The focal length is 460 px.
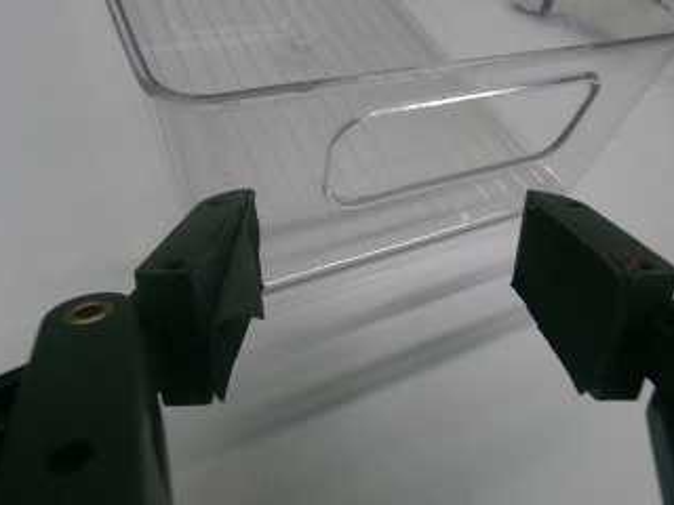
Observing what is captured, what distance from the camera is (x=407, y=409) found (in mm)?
139

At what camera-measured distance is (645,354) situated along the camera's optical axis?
7.6cm

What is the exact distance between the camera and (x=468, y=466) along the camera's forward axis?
0.132 metres

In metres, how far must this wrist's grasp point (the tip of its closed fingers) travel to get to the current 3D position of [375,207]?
0.075

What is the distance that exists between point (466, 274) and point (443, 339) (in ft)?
0.097

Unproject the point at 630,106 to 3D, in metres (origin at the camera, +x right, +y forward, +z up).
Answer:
(0.102, 0.152, 0.051)

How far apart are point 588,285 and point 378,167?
0.121 meters

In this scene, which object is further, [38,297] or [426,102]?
[38,297]

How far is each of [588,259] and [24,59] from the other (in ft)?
0.782

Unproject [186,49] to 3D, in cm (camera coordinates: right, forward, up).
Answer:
(-7.2, 22.4, 9.8)

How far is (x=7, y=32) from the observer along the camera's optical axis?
218mm

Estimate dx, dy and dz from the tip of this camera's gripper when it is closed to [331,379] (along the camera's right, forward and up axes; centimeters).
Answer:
(-1.3, 3.5, -4.4)

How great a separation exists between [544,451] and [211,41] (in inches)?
9.00

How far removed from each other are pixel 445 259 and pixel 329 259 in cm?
4.4

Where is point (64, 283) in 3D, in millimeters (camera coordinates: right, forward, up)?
(-86, 150, -10)

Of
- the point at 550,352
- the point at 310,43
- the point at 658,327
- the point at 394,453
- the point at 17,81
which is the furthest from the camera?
the point at 310,43

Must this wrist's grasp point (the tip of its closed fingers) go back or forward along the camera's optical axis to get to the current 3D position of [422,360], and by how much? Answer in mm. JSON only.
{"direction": "forward", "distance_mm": 42}

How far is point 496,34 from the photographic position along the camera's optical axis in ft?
0.887

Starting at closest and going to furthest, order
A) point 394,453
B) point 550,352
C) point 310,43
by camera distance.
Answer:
point 394,453 < point 550,352 < point 310,43

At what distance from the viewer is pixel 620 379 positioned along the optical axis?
8.0 centimetres

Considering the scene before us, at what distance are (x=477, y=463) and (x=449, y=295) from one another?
0.057 meters

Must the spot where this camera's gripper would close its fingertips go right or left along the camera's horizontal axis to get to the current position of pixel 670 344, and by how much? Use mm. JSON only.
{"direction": "right", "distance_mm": 43}

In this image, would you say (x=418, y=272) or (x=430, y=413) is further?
(x=418, y=272)

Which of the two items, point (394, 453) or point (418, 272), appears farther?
point (418, 272)

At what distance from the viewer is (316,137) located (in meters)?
0.114

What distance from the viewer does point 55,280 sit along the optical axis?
150 mm

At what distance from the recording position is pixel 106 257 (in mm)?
156
